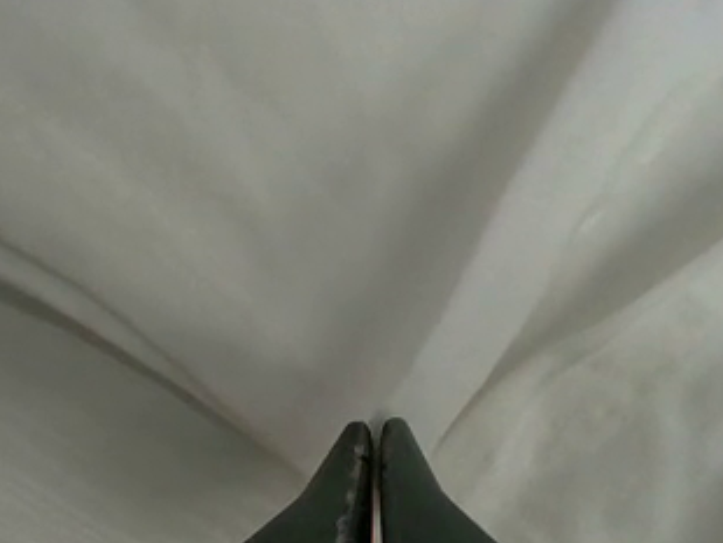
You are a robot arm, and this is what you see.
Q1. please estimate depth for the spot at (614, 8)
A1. Approximately 15.7 cm.

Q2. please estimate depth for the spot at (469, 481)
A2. Approximately 18.7 cm.

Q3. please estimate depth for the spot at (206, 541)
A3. Approximately 18.6 cm.

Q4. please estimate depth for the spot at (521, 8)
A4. Approximately 15.7 cm.

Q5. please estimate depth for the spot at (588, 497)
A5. Approximately 19.0 cm.

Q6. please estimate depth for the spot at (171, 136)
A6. Approximately 15.4 cm.

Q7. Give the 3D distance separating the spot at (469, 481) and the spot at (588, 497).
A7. Approximately 2.6 cm.

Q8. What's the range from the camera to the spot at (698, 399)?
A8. Approximately 18.6 cm.

